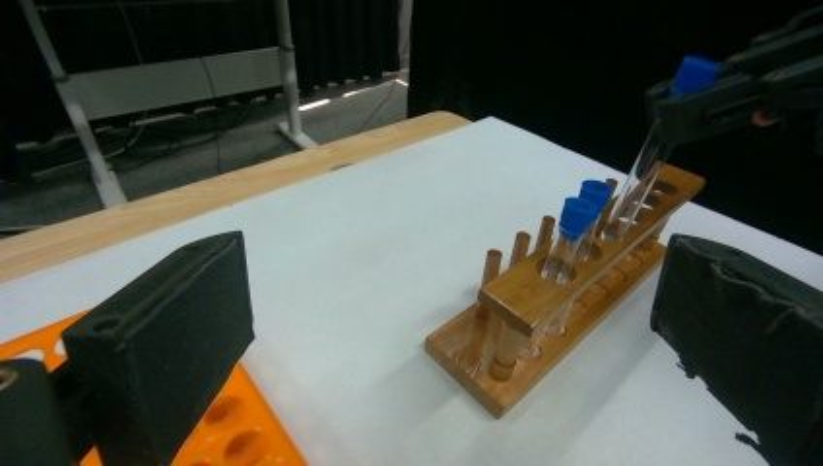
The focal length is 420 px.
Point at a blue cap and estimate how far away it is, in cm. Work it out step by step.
Pixel: (697, 70)
Endpoints: (678, 72), (709, 84)
Size in pixels = √((709 − 678)² + (84 − 72)²) = 33 px
Actual size ≈ 1.6 cm
Distance = focal length × actual size ÷ size in pixels = 420 × 1.6 ÷ 33 = 20.4 cm
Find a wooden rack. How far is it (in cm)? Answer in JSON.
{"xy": [503, 356], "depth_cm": 24.9}
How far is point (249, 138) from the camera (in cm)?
190.4
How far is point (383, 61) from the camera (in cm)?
257.1
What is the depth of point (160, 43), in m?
1.737
